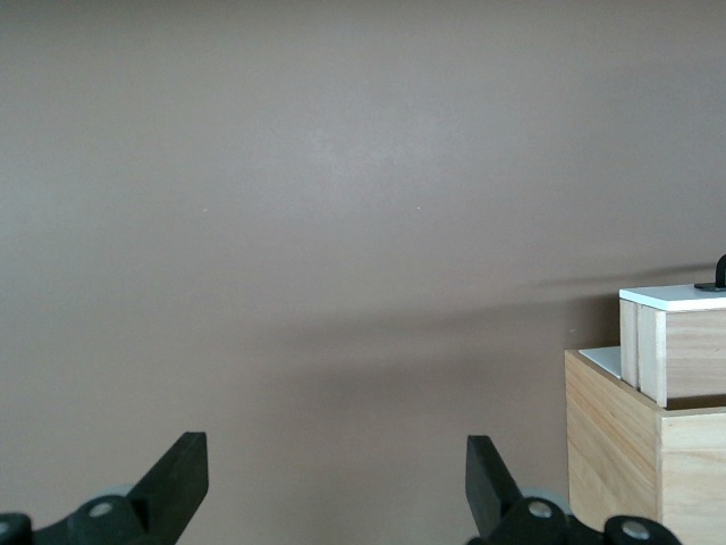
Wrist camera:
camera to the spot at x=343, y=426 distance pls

About 60.3 cm

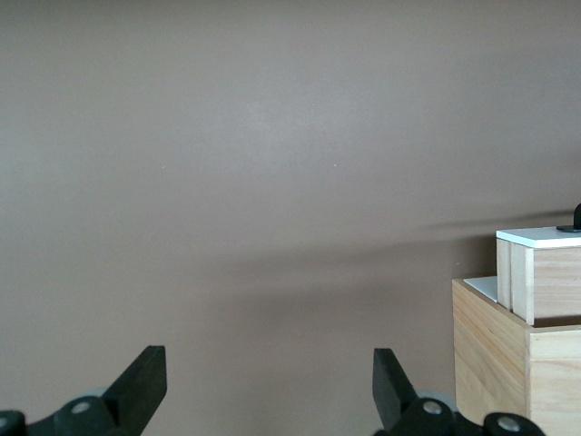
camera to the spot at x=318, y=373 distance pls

About 60.9 cm

